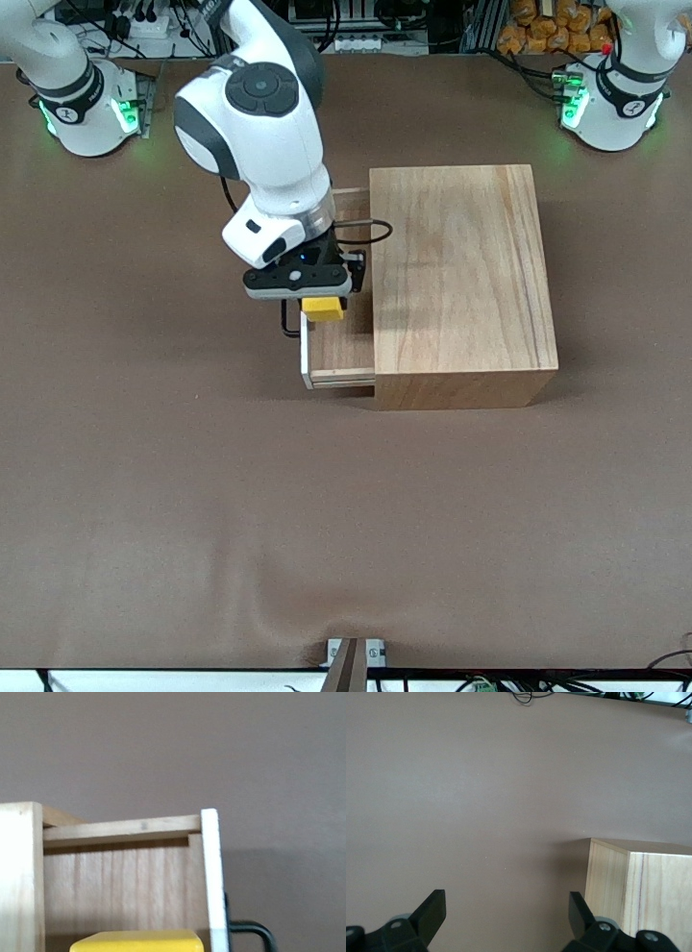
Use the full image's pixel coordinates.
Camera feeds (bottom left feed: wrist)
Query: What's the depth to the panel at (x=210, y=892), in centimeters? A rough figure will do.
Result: Around 20 centimeters
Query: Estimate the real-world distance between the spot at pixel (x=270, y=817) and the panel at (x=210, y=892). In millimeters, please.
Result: Around 206 millimeters
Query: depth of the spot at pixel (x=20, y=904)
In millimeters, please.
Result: Around 190 millimeters
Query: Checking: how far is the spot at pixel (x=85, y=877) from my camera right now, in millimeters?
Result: Around 252 millimeters
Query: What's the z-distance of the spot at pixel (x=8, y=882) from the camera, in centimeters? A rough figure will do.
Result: Around 19 centimeters
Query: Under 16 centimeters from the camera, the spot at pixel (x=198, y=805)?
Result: No
